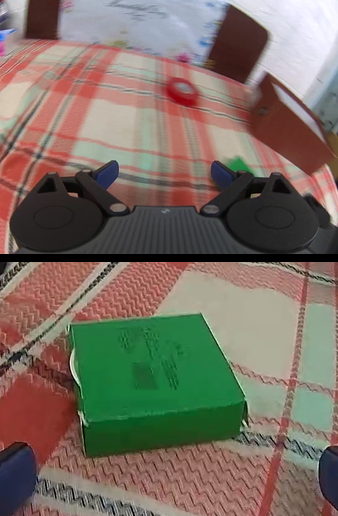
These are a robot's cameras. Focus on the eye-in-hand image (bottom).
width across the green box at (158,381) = 6 centimetres.
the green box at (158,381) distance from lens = 16 centimetres.
